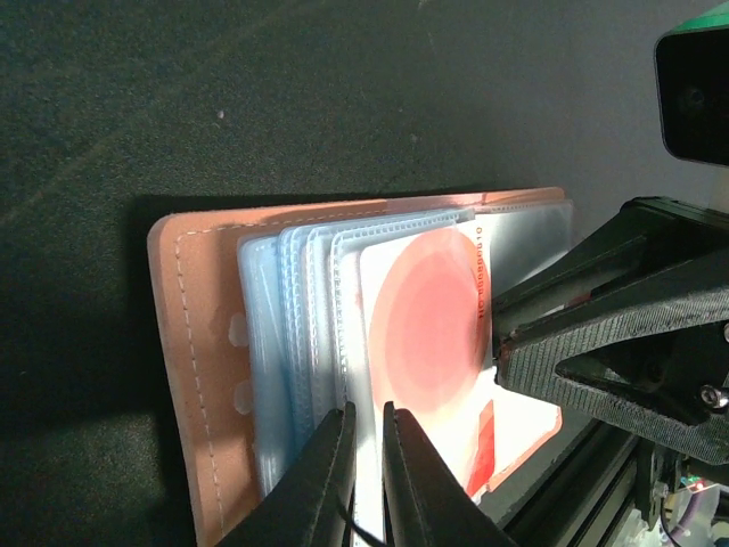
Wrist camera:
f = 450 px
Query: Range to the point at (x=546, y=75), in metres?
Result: 0.173 metres
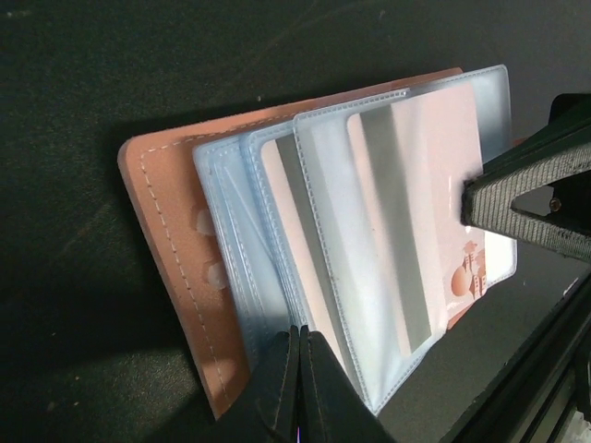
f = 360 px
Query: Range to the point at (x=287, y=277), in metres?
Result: 0.089 metres
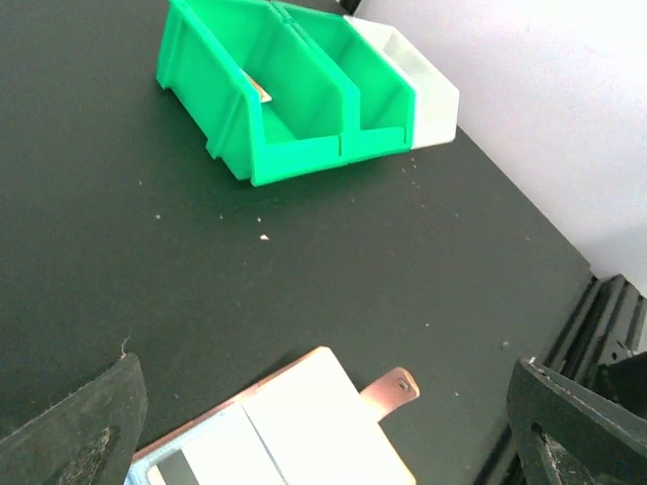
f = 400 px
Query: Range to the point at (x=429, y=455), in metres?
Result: 0.271 metres
